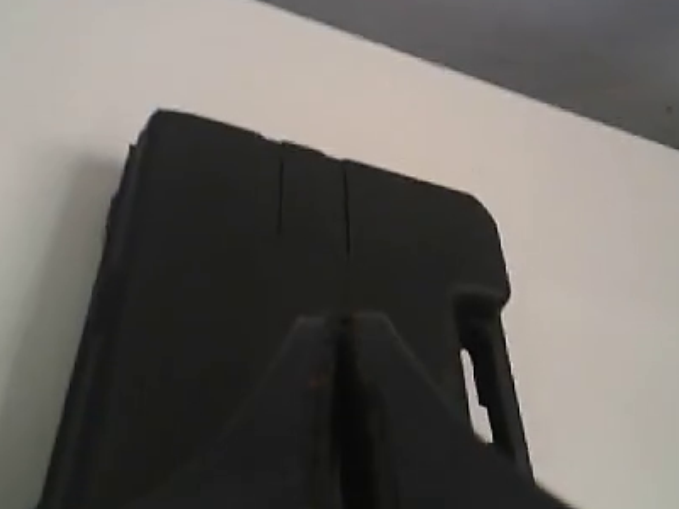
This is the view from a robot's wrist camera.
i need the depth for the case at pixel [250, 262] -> ~38.4 cm.
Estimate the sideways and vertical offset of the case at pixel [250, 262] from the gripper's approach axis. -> Left by 4.0 cm; down by 9.5 cm.
